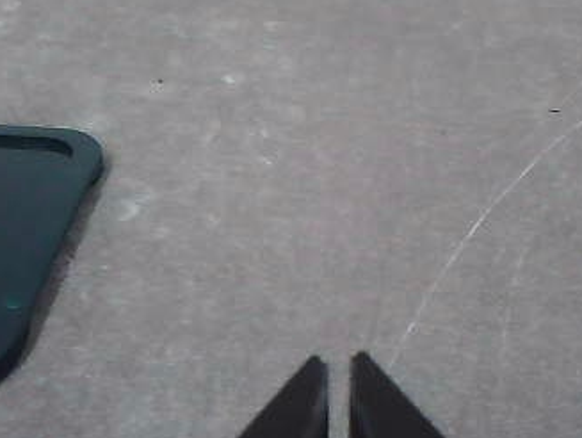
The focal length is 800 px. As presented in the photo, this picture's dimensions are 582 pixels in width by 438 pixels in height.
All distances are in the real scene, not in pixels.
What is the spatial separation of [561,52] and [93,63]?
0.303m

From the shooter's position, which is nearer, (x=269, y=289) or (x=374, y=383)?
(x=374, y=383)

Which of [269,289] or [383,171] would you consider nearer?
[269,289]

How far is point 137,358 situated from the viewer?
0.926 ft

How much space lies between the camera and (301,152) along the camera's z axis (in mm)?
402

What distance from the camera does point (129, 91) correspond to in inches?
17.43

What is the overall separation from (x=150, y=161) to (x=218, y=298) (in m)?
0.104

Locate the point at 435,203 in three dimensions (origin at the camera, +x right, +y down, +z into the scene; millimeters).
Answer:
(67, -7, 371)

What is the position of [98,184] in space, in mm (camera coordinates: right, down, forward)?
(-86, -16, 367)

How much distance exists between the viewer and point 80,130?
1.330 feet

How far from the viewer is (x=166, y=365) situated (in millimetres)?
280

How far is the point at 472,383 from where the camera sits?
0.921ft

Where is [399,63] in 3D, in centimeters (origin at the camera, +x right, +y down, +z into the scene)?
(6.8, -9.8, 49.8)

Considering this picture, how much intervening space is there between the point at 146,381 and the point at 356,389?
6.94 inches

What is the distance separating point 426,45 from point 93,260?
0.953 ft

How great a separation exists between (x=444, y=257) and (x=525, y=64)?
22.3 cm

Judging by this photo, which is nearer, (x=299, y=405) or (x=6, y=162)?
(x=299, y=405)

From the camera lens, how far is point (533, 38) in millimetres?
543

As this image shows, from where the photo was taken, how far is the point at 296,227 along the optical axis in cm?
34.9

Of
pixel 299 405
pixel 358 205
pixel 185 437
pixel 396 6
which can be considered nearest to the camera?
pixel 299 405

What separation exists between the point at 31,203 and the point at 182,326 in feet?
0.319

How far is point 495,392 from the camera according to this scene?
27.8 centimetres

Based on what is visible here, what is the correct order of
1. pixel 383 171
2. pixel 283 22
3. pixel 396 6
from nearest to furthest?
pixel 383 171, pixel 283 22, pixel 396 6
